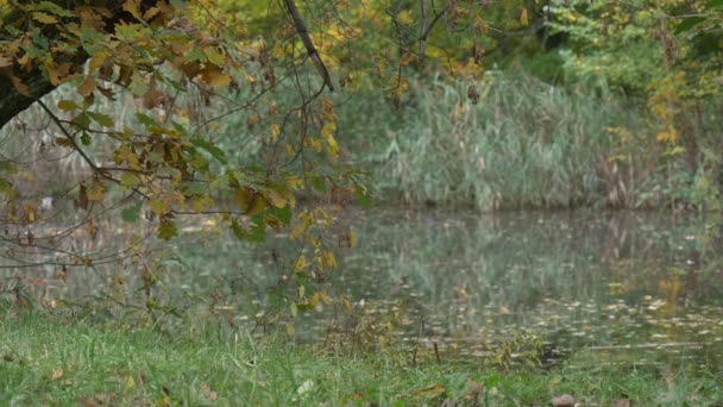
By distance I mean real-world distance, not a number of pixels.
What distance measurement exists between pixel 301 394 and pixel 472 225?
2680 centimetres

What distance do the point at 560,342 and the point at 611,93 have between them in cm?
2228

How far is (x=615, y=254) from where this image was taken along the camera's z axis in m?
28.6

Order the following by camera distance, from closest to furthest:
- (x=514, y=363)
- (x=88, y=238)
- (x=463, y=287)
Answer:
(x=514, y=363) < (x=463, y=287) < (x=88, y=238)

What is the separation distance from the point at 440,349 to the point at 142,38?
29.5 ft

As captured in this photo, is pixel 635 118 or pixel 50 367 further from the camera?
pixel 635 118

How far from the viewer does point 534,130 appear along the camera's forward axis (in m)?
38.9

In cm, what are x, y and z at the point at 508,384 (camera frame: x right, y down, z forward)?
(59, 72, 940)

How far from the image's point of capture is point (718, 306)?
68.1 ft

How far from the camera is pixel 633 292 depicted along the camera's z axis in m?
22.8

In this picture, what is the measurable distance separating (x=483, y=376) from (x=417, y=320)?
9183 mm

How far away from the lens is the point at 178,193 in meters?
10.1

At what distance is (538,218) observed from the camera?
3629 cm

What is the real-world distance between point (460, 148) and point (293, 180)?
27.6 m

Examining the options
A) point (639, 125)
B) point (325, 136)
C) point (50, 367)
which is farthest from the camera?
point (639, 125)

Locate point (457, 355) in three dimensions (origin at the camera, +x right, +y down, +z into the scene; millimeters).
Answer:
(687, 1088, 16885)

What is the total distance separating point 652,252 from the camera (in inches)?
1120

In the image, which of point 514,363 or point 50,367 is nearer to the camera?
point 50,367

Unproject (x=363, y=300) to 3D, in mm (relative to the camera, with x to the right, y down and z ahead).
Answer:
(16, 892, 21660)

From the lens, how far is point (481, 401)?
874cm

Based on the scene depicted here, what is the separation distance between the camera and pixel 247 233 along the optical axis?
407 inches

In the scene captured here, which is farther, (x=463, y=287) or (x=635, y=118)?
(x=635, y=118)

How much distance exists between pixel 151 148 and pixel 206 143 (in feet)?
2.28
